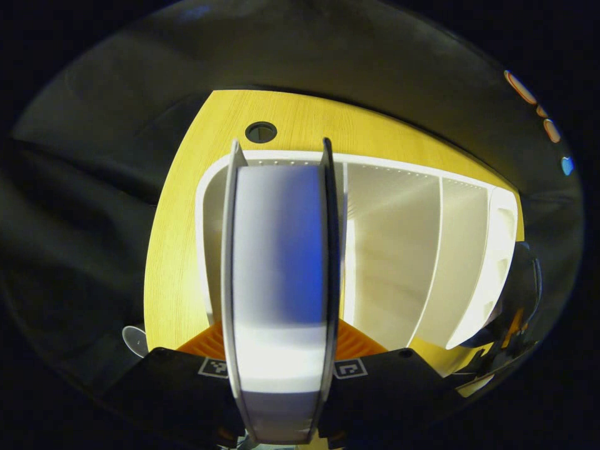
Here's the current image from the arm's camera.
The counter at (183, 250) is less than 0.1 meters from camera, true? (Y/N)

N

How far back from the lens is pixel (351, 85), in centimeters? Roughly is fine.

approximately 26 centimeters

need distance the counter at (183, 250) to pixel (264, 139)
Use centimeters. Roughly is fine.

approximately 23 centimeters

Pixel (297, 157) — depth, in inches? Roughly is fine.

approximately 4 inches

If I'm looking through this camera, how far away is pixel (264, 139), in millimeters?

approximately 296 millimeters

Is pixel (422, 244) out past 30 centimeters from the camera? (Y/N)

N

